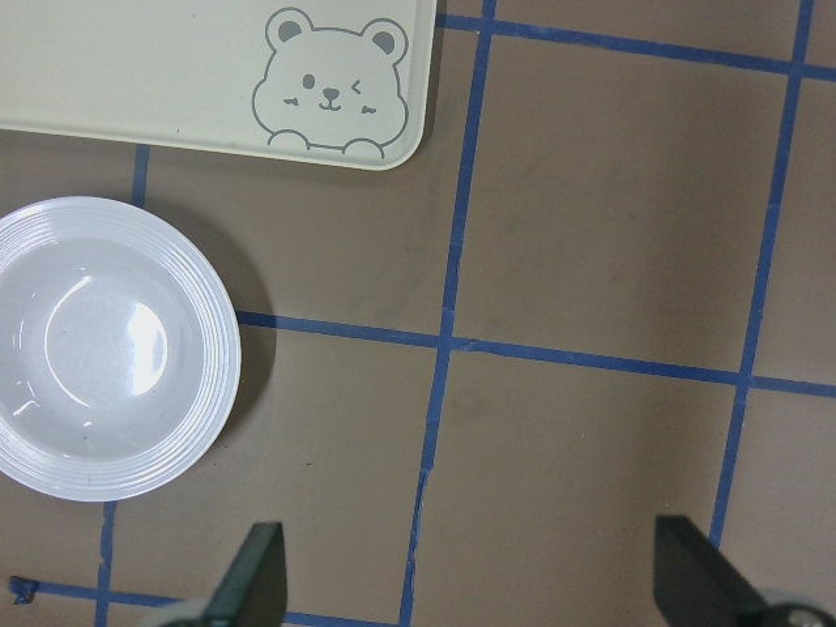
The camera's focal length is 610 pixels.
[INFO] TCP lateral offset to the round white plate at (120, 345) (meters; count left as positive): 0.242
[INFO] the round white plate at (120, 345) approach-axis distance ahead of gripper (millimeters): 305
